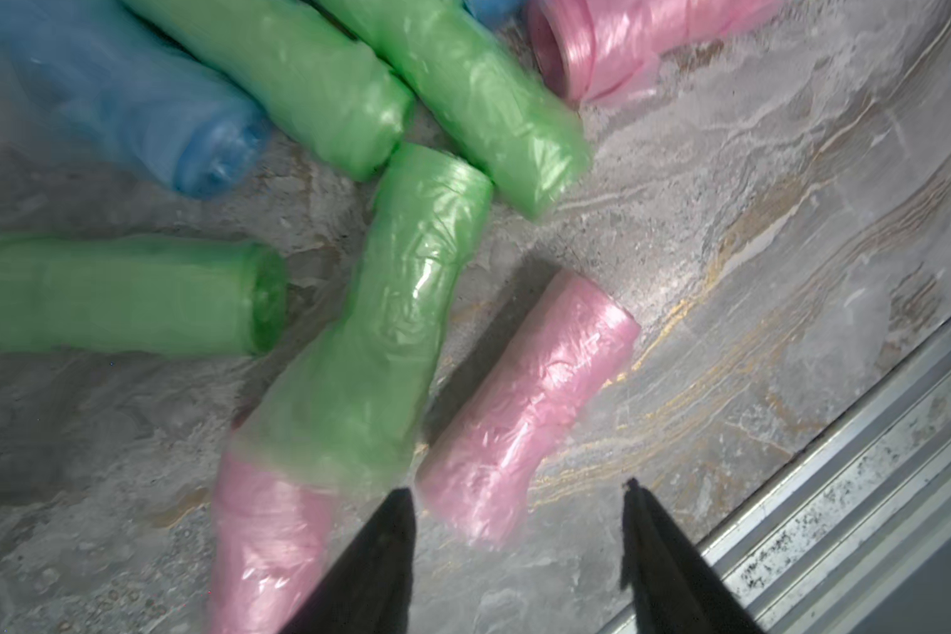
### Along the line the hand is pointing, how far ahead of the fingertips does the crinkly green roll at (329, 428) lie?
4.0cm.

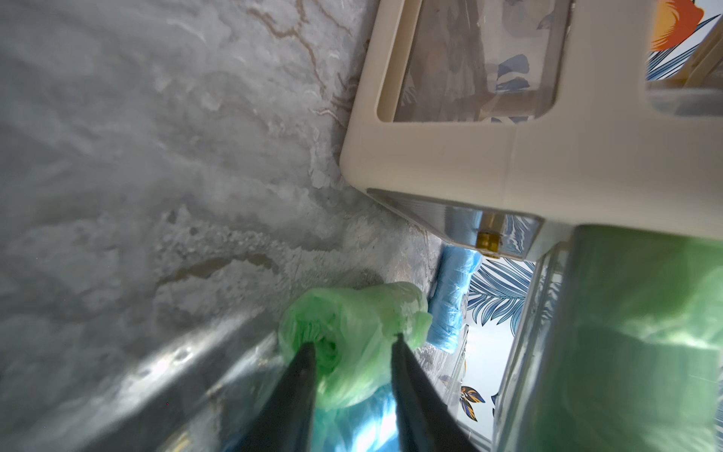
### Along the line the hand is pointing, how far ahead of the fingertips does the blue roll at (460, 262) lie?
18.0cm.

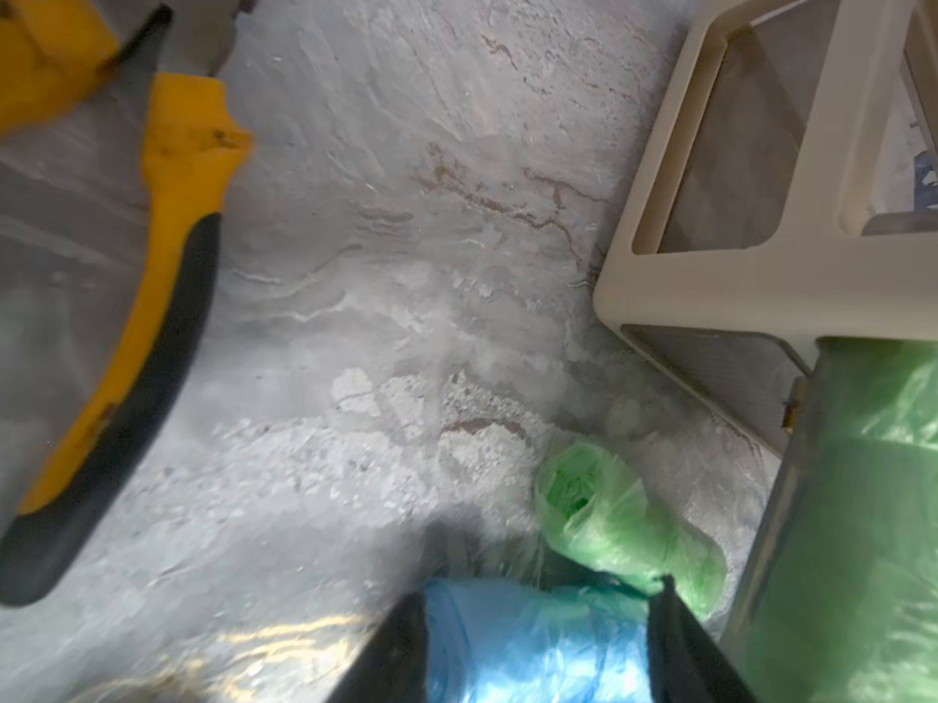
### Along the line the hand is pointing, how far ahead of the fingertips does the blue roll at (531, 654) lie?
3.8cm.

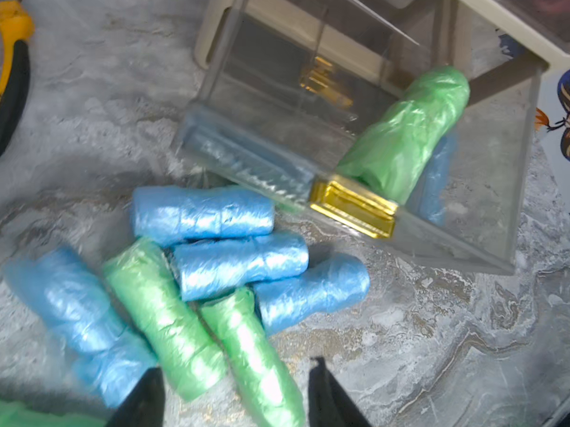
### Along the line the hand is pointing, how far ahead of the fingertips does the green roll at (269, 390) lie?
7.9cm.

